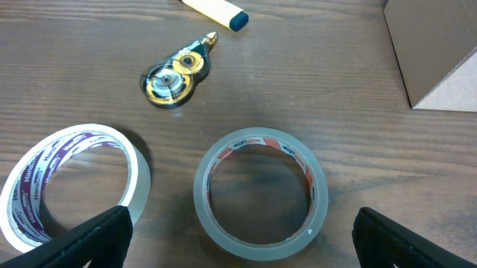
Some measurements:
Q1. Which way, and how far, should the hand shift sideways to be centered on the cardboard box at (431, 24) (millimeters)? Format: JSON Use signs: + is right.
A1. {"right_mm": 150}

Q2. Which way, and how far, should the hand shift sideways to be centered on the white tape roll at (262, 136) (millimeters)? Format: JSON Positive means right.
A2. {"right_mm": 18}

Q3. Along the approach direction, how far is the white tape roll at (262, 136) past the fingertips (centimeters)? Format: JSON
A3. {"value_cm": 9.6}

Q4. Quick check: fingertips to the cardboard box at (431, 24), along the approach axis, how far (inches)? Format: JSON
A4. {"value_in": 5.3}

